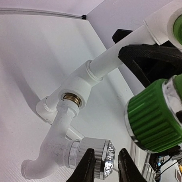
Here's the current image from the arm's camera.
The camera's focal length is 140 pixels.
Question: Aligning with the white tee at (161, 22). Lateral correction? Vertical correction?
A. right: 4.8 cm, then down: 9.0 cm B. right: 4.8 cm, then up: 9.0 cm C. left: 4.8 cm, then down: 9.0 cm D. left: 4.8 cm, then up: 9.0 cm
Answer: B. right: 4.8 cm, then up: 9.0 cm

Question: how far do the fingers have to go forward to get to the brass-lined tee outlet at (73, 98)
A. 7.0 cm B. 12.2 cm
Answer: A. 7.0 cm

Question: Move the end effector until it points at the brass-lined tee outlet at (73, 98) — how far in each direction, sideways and vertical?
A. left: 4.2 cm, then up: 0.5 cm B. right: 4.2 cm, then up: 0.5 cm
Answer: A. left: 4.2 cm, then up: 0.5 cm

Question: Along the direction of approach, how far does the white tee at (161, 22) lie ahead of the tips?
A. 18.9 cm B. 10.6 cm C. 6.0 cm
Answer: C. 6.0 cm

Question: To get my fingers lined up with the white faucet at (52, 149), which way and how far do I move sideways?
A. right: 5.1 cm B. left: 5.1 cm
Answer: B. left: 5.1 cm

Question: In the wrist image, what vertical offset does the white faucet at (52, 149) have from the end effector's pointing axis in cm?
Answer: down: 1.3 cm

Question: By how much should the gripper move forward to bring its tips level with the white faucet at (52, 149) in cm?
Answer: 0.8 cm

